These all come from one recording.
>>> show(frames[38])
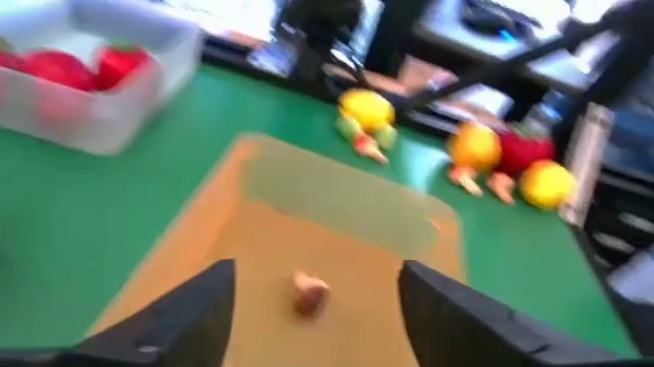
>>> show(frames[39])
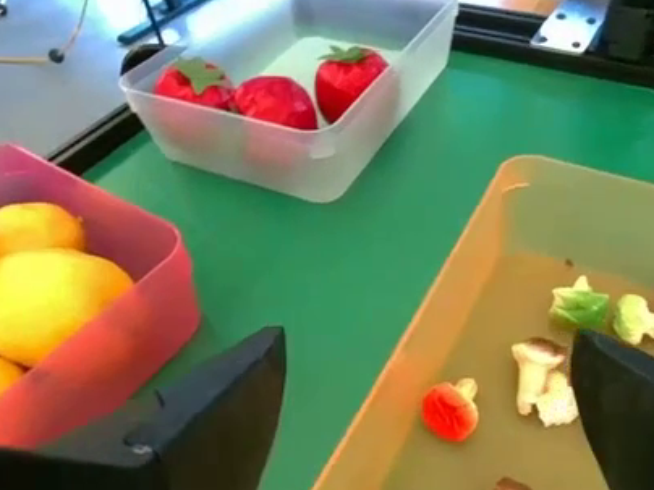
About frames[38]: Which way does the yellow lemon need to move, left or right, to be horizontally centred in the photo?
Left.
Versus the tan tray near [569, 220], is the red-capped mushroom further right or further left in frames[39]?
Left.
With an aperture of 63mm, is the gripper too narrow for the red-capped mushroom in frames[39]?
No.
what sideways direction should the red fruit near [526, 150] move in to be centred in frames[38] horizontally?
Left.
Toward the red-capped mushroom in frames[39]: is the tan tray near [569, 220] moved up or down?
Down.
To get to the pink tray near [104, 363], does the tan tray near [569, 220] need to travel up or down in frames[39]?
Down.
